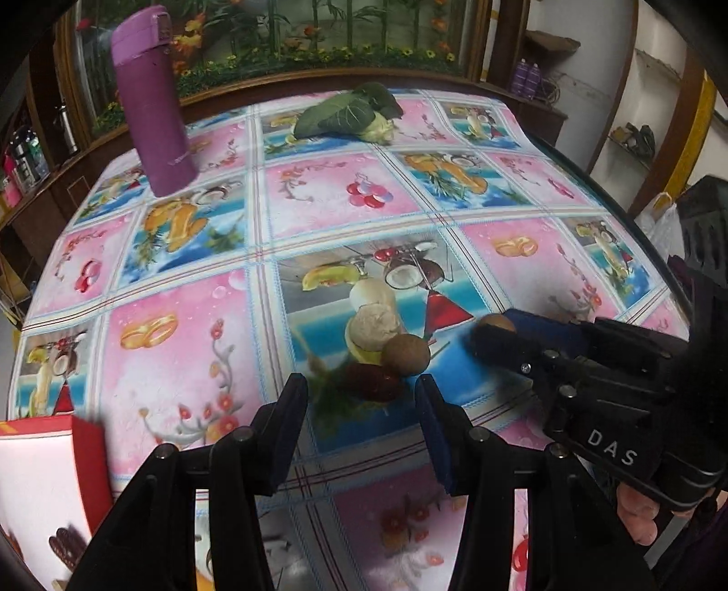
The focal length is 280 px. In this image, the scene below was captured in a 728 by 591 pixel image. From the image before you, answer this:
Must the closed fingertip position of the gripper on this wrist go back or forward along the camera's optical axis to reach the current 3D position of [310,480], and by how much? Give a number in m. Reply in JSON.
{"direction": "back", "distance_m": 0.020}

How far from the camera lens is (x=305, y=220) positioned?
21.0cm

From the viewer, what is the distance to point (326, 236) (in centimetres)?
20.0

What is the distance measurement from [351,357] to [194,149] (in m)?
0.369

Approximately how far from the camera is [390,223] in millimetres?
210

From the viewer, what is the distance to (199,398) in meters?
0.129

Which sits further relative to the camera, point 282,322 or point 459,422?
point 282,322

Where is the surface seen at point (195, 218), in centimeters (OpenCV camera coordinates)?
(-15.0, -8.0, 21.4)

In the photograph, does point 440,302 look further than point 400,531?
Yes

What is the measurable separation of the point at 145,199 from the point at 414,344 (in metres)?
0.334

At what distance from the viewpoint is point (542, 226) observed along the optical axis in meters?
0.229

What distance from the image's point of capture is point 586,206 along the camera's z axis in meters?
0.274

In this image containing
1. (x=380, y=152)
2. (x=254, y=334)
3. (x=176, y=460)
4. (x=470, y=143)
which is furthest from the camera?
(x=470, y=143)

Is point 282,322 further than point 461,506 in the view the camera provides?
Yes

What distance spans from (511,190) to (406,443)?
28.4 centimetres

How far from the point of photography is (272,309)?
0.534 feet

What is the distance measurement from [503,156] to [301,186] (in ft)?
0.968

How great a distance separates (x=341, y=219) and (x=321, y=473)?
0.176 metres

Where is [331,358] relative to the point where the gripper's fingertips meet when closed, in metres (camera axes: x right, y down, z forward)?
(-0.016, -0.007, 0.017)

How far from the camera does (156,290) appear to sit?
16.7 centimetres

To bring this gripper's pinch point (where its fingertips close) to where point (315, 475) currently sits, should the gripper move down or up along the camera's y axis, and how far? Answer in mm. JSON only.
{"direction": "down", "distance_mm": 43}

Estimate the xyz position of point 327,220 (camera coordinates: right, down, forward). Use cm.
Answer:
(-2.6, -6.8, 21.0)

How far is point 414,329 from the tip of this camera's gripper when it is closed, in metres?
0.048

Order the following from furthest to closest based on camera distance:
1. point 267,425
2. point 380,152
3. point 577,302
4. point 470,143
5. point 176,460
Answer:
point 470,143 > point 380,152 > point 577,302 > point 267,425 > point 176,460

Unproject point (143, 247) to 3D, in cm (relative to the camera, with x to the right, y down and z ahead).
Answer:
(-19.7, -5.4, 19.3)

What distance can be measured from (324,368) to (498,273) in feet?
0.458

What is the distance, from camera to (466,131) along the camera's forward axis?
36.0 cm
